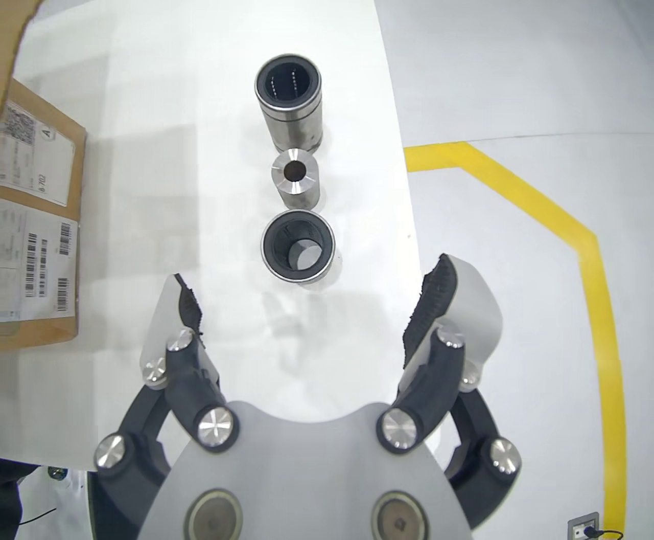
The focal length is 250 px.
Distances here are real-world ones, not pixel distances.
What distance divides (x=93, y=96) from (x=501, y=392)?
3.813 ft

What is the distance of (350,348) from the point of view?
0.732 feet

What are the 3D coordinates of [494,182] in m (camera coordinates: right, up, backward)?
(0.640, 0.284, -0.828)

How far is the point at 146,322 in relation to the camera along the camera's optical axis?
23.9cm

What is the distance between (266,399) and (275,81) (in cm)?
27.7

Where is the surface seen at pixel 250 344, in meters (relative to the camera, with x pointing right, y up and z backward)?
(-0.062, -0.078, -0.230)

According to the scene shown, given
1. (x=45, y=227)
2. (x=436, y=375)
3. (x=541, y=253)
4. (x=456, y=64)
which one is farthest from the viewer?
(x=456, y=64)

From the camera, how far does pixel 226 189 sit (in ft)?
0.813

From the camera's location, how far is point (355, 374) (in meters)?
0.220

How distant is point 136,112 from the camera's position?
0.265 m

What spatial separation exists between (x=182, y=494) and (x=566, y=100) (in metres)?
1.492

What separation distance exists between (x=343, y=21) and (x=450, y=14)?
3.991 ft

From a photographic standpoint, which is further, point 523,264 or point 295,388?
point 523,264

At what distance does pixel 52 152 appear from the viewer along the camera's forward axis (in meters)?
0.221

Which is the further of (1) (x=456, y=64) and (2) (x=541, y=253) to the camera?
(1) (x=456, y=64)

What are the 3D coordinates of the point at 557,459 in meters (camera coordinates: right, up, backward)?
(0.794, -0.645, -0.685)

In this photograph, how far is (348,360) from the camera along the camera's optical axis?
0.729 feet

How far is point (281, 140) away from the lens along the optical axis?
21.8 cm

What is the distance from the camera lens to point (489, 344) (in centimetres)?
7.7

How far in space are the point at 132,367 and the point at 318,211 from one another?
23.9cm

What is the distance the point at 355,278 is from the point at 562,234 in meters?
1.005

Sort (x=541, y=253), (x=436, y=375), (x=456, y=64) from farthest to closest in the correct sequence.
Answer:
(x=456, y=64) → (x=541, y=253) → (x=436, y=375)

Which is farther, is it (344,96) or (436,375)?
(344,96)
